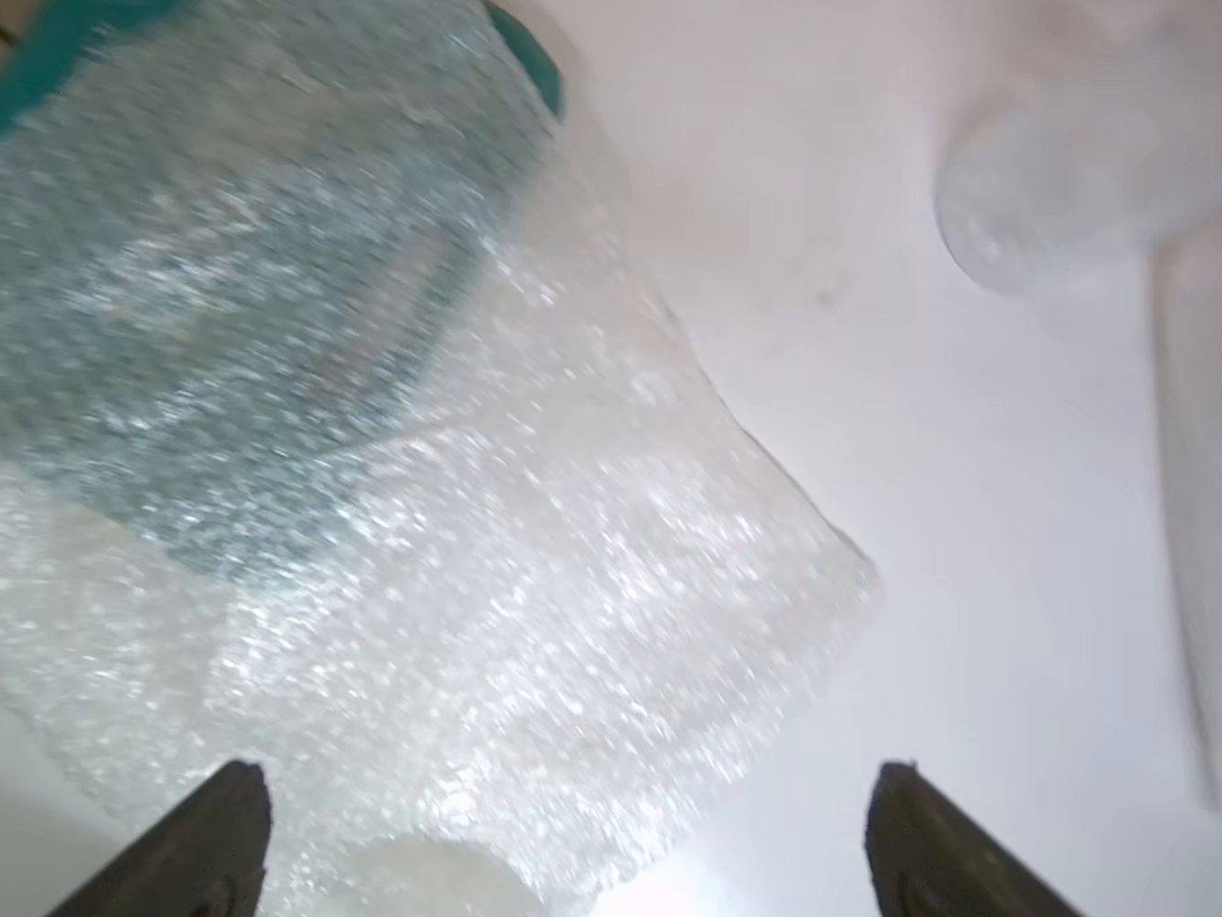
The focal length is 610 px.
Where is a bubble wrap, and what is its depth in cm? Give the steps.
Pixel: (252, 415)
Edges: (17, 127), (682, 834)
Apparent span = sqrt((682 - 17)**2 + (834 - 127)**2) = 971 px
Physical span ~ 39.5 cm
Distance from the camera = focal length * physical span / apparent span = 610 * 39.5 / 971 = 24.8 cm
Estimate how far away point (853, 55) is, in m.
0.328
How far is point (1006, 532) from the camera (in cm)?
32.8
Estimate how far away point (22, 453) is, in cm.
21.8
